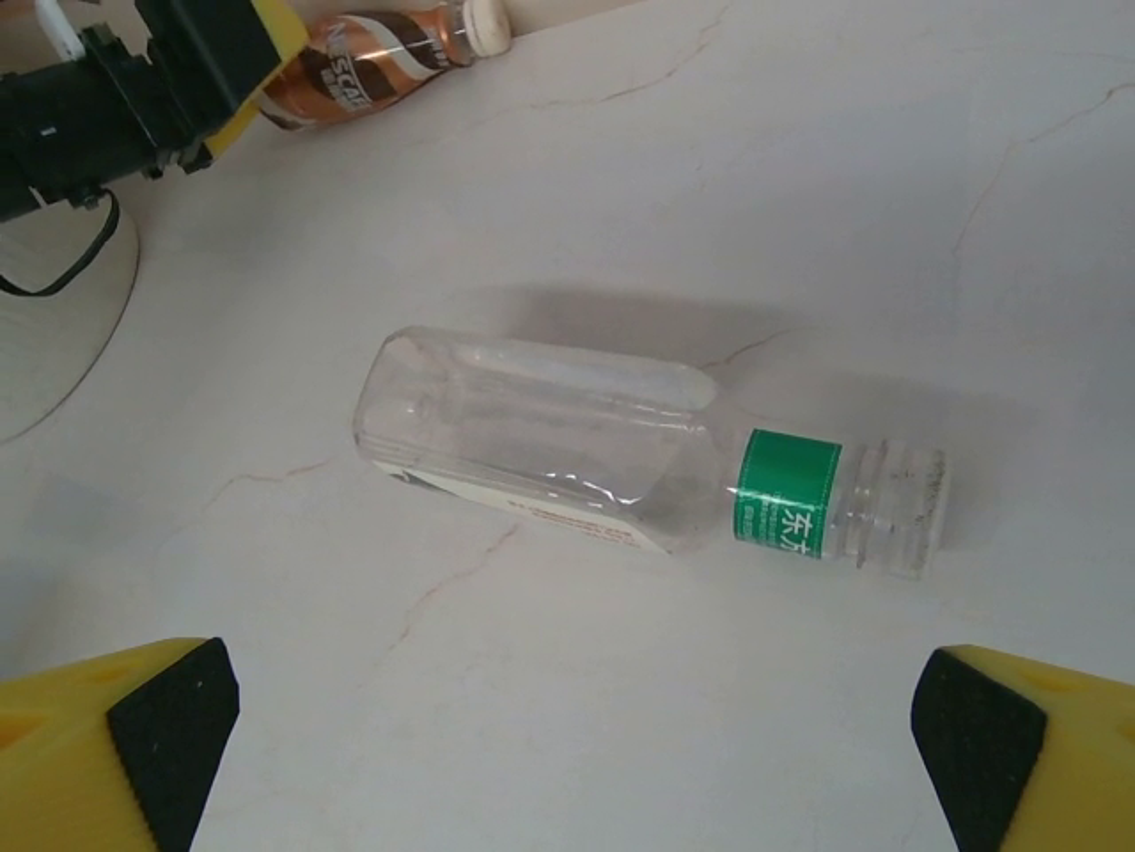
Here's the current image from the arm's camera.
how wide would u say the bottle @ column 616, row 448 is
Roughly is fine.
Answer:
Around 0.06 metres across.
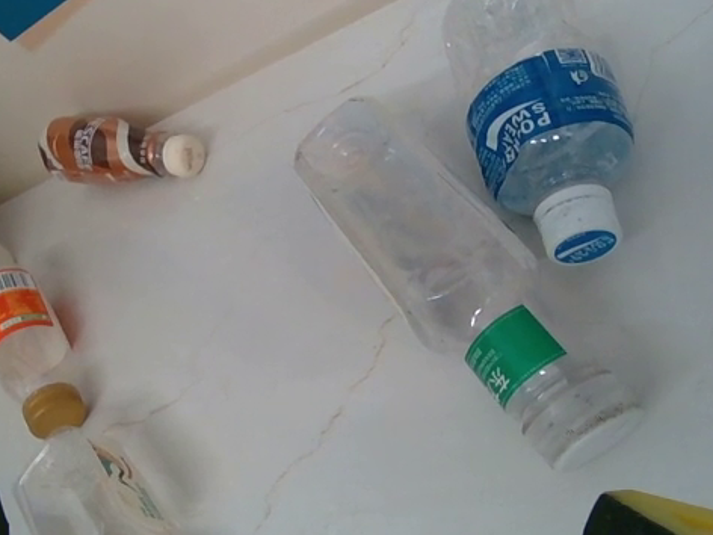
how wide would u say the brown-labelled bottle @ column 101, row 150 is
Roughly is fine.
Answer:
Around 0.05 metres across.
